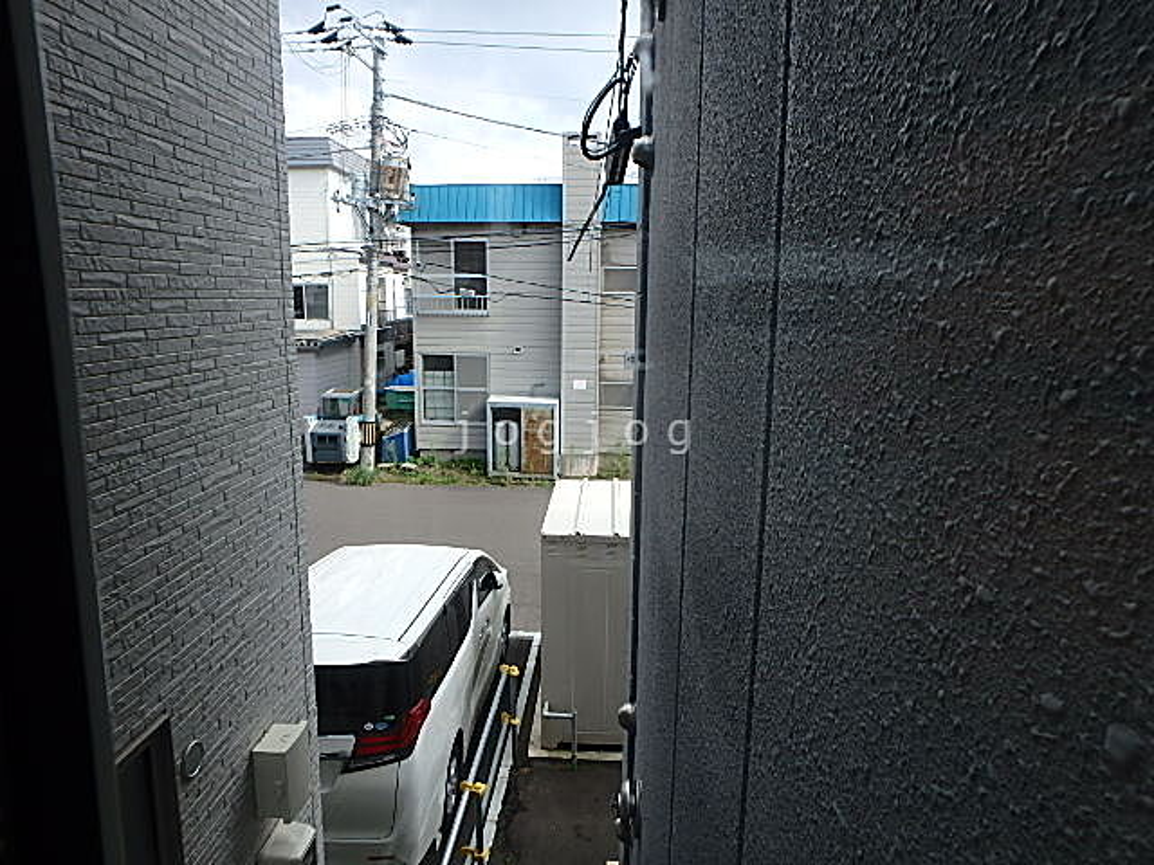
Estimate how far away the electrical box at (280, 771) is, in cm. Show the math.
Opposite edges: (283, 723), (283, 820)
Actual span ~ 38.0 cm
Apparent span = 820 - 723 = 97 px
Focal length ~ 700 px
Distance from the camera = focal length * actual span / apparent span = 700 * 38.0 / 97 = 274.2 cm
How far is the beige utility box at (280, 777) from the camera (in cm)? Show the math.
Opposite edges: (280, 723), (280, 819)
Actual span ~ 37.7 cm
Apparent span = 819 - 723 = 96 px
Distance from the camera = focal length * actual span / apparent span = 700 * 37.7 / 96 = 274.9 cm
